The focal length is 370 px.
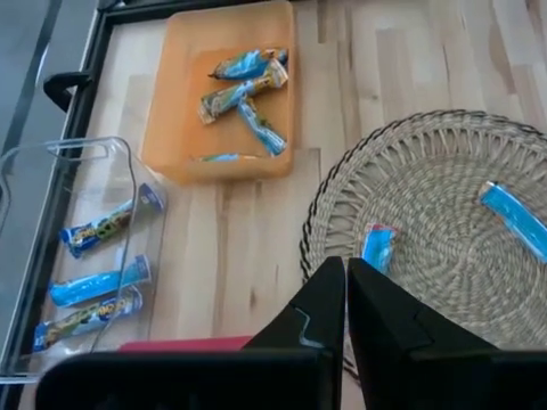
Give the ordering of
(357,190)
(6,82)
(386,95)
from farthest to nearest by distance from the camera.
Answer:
(6,82) > (386,95) > (357,190)

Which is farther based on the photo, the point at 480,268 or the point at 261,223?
the point at 261,223

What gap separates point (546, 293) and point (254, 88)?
439 millimetres

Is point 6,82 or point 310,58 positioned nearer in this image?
point 310,58

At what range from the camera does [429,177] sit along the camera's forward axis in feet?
1.44

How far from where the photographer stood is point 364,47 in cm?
53.6

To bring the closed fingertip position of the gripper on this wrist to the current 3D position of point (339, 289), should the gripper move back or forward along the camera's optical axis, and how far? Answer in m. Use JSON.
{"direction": "back", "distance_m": 0.027}

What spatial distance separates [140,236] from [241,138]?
186 mm

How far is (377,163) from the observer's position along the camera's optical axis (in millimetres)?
460

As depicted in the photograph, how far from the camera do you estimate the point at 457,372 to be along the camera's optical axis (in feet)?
0.13

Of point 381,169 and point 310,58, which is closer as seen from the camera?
point 381,169

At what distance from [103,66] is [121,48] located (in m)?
0.04

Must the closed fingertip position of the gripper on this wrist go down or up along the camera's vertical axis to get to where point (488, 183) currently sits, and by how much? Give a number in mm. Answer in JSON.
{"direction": "up", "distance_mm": 45}

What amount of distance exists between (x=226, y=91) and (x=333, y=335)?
0.51 meters

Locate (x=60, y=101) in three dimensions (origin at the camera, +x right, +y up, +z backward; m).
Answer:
(-0.339, 0.165, -0.626)

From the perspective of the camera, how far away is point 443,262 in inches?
15.64

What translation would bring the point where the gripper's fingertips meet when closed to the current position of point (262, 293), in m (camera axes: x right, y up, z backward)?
(-0.033, -0.084, -0.330)

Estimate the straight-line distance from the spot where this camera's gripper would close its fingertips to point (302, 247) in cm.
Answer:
33.8

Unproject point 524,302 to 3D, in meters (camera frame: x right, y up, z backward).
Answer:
(0.267, -0.104, -0.364)

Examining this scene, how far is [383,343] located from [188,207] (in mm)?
457

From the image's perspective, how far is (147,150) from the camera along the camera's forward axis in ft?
1.56

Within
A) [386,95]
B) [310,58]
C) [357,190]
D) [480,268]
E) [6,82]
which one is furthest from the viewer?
[6,82]

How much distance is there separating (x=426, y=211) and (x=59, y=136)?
554mm

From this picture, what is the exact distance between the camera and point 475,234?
400 mm

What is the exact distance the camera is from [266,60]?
21.22 inches

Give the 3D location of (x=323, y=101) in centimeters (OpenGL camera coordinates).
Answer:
(7.1, 14.5, -51.6)

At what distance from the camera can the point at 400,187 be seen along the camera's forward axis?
0.44 meters
